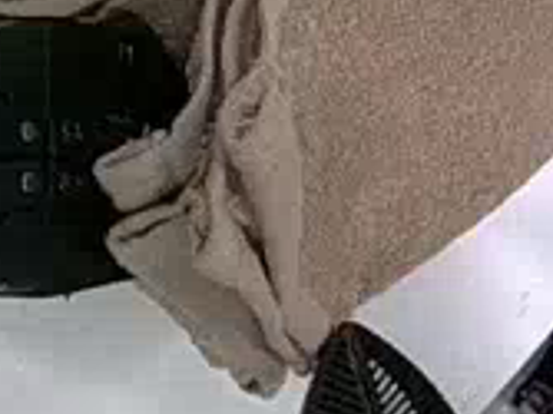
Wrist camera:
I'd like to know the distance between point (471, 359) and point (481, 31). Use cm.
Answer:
42.4 cm
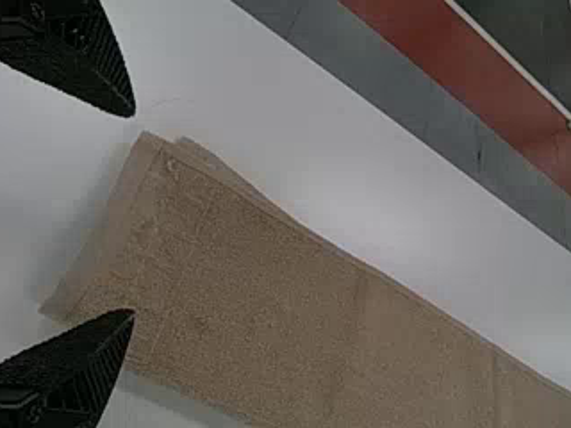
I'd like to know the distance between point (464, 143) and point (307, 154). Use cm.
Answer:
199.0 cm
